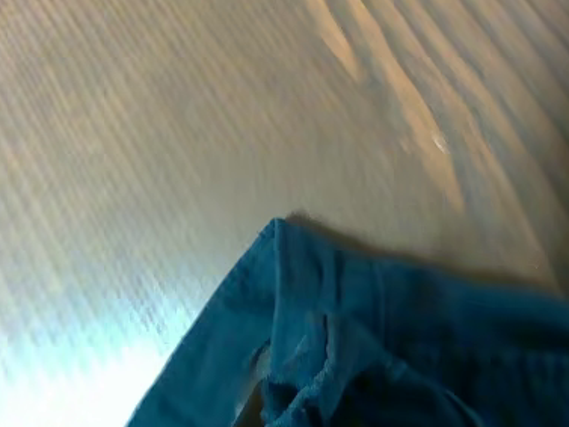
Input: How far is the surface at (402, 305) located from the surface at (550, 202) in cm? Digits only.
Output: 6.3
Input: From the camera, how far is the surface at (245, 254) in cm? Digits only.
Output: 17.1
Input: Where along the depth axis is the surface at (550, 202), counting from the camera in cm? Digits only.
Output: 16.5
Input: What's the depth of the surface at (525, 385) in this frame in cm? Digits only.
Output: 15.2
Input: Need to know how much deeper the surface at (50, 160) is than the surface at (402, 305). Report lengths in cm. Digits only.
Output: 3.0
